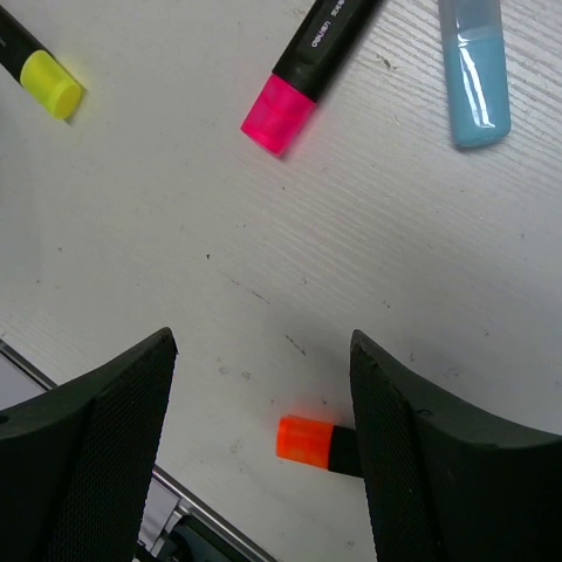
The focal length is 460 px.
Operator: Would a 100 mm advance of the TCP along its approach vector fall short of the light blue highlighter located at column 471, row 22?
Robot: Yes
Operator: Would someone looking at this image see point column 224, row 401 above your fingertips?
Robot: No
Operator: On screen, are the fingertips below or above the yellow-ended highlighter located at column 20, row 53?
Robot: Below
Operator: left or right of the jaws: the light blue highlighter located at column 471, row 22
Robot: Right
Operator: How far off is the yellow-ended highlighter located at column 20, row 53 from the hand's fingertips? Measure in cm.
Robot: 25.0 cm
